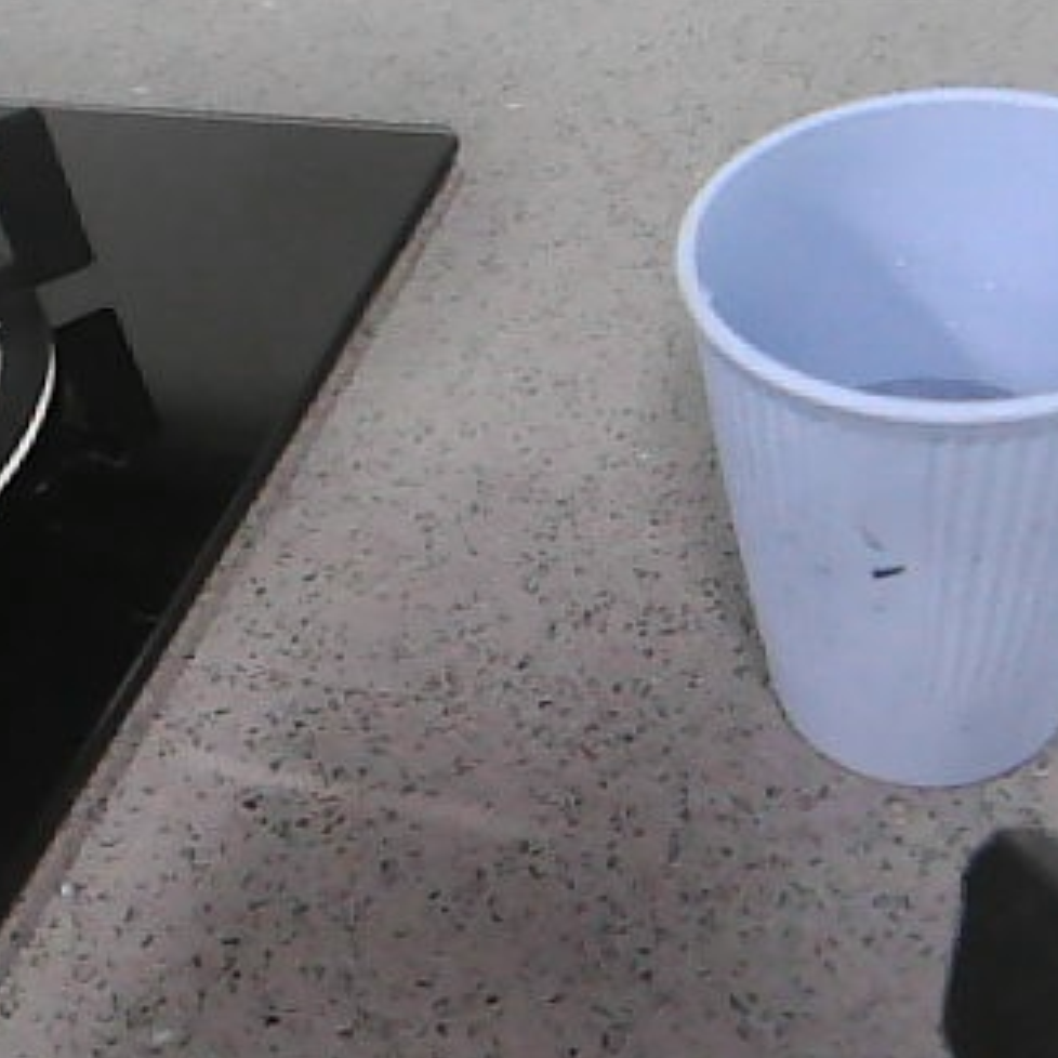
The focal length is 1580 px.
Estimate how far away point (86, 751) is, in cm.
33.6
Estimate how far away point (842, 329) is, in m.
0.29
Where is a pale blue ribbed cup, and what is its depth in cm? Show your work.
Pixel: (962, 293)
Opposite edges: (779, 696), (1033, 95)
Apparent size = √((1033 − 779)² + (696 − 95)²) = 652 px
Real size ≈ 11.7 cm
Depth = focal length × real size ÷ apparent size = 1580 × 11.7 ÷ 652 = 28.4 cm
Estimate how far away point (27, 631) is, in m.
0.36
